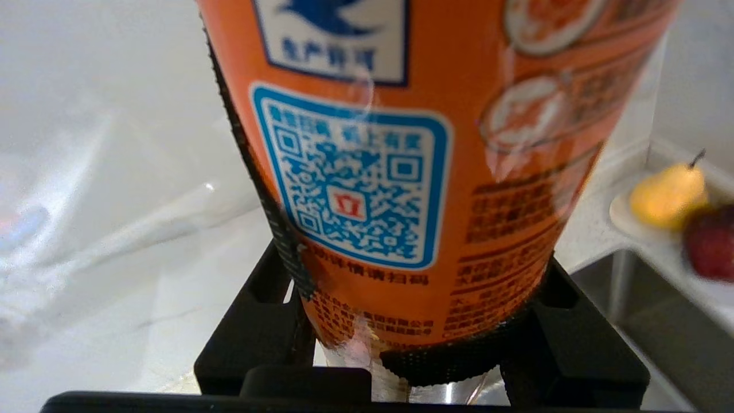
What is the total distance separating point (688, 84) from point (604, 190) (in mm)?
169

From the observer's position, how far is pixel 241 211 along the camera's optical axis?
0.428 m

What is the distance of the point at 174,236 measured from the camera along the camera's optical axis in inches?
16.84

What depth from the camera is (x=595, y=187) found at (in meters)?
0.565

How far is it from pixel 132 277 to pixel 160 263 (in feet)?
0.128

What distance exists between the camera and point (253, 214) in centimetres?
43.3

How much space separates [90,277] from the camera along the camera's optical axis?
16.84 inches

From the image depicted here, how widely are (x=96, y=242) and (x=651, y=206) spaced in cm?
69.7

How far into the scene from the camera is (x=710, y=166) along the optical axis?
1.586 ft

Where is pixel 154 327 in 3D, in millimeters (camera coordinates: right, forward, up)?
(-285, 494, -155)

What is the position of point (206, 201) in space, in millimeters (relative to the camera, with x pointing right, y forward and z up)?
(-181, 415, 12)

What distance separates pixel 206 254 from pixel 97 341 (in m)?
0.199

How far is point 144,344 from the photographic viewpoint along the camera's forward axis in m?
0.505

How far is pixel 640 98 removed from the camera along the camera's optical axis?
505mm
